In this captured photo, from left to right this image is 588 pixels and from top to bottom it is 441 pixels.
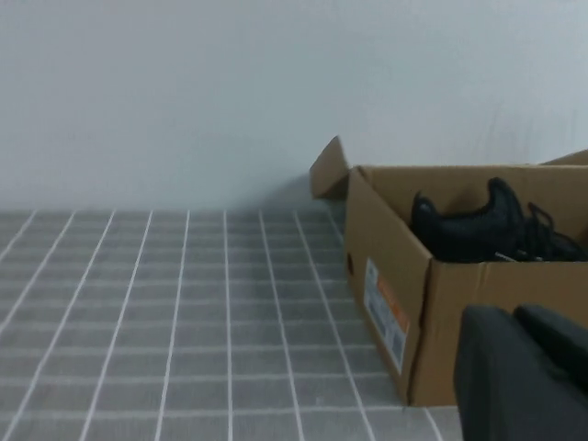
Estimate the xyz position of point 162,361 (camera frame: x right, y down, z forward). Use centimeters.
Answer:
(-10.4, 10.4, 45.4)

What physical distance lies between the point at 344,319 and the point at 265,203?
0.974 feet

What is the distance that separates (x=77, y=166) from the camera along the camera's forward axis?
0.73m

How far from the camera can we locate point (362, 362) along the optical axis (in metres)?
0.47

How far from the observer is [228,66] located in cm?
70.2

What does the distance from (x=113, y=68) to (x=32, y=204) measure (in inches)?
8.39

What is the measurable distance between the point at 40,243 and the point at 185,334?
0.884 feet

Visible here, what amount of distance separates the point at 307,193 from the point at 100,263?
30.4cm

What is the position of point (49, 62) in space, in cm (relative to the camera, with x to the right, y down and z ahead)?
(-28.7, -20.4, 67.1)

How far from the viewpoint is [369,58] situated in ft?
2.37

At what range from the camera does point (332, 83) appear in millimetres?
730

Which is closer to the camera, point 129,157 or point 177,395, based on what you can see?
point 177,395

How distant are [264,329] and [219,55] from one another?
0.37 meters

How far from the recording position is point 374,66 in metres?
0.73

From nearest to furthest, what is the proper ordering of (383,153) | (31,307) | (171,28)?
(31,307) < (171,28) < (383,153)

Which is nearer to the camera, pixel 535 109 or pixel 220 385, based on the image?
pixel 220 385

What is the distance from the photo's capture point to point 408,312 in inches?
15.92

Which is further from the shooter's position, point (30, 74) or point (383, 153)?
point (383, 153)

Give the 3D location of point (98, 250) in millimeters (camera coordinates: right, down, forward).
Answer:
(-220, 20, 644)

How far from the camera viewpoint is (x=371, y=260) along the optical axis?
49.5cm

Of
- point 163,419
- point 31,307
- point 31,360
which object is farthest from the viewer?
point 31,307

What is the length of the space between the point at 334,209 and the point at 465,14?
30.1 cm

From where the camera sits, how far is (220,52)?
0.69m
